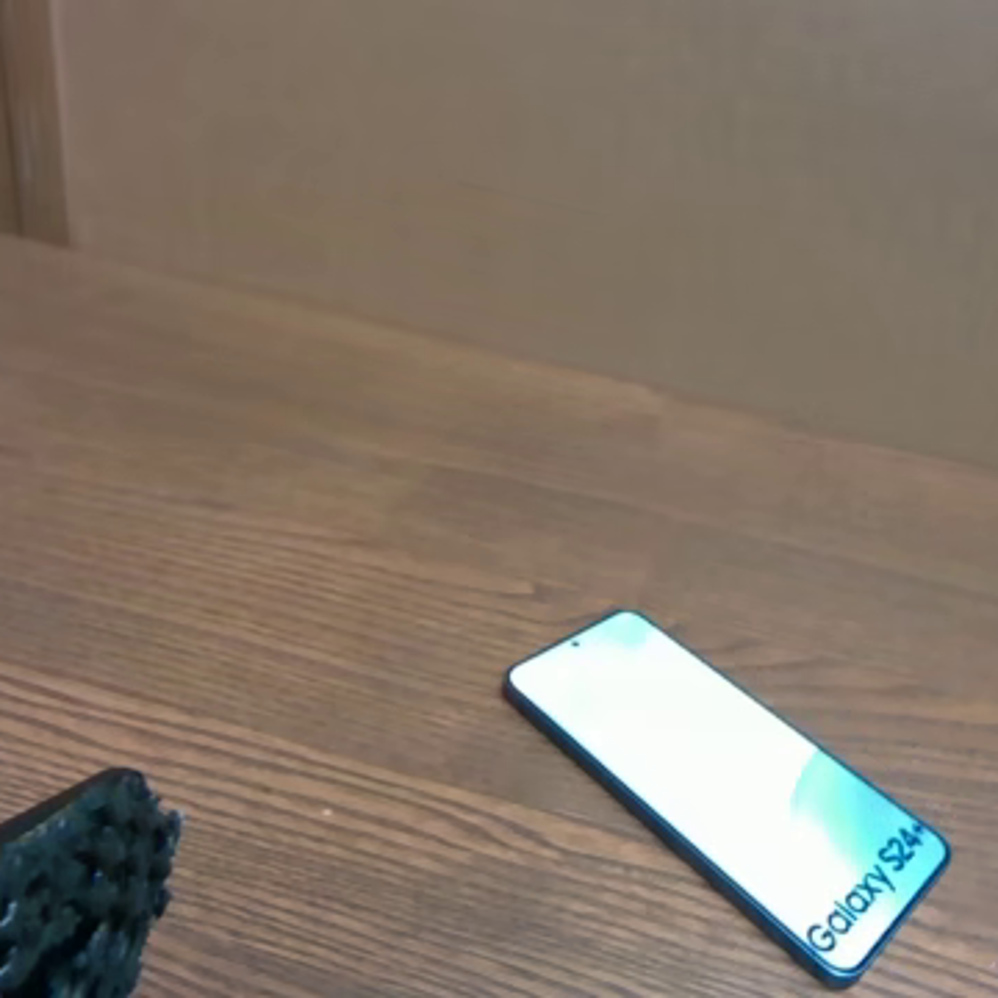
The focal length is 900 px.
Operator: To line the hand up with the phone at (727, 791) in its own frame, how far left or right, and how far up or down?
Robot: right 4.3cm, then down 15.6cm
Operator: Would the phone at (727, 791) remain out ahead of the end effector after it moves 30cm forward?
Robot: nope
